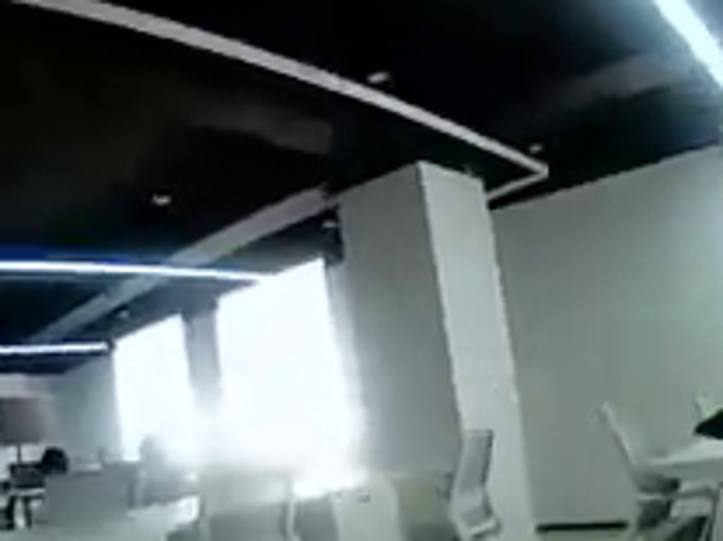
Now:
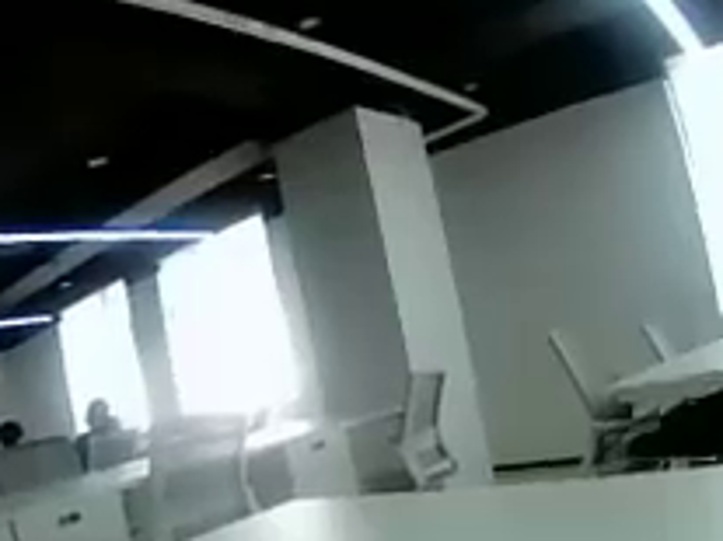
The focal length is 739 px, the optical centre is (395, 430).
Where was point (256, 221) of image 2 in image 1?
[316, 267]
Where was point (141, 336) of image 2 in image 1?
[196, 371]
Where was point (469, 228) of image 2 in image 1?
[526, 287]
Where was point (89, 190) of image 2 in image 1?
[151, 225]
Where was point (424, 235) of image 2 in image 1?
[481, 293]
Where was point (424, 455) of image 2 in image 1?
[470, 514]
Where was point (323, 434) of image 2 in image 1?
[370, 487]
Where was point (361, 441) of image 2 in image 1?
[409, 494]
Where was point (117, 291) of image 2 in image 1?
[173, 325]
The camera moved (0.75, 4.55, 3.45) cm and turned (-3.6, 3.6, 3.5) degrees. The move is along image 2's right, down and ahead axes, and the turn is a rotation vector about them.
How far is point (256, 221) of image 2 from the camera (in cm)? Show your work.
Match in image 1: (316, 267)
Lens distortion: too large to triangulate
Depth by eye ≈ 546.9 cm
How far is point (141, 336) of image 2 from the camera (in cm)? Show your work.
Match in image 1: (196, 371)
Lens distortion: too large to triangulate
Depth by eye ≈ 587.3 cm
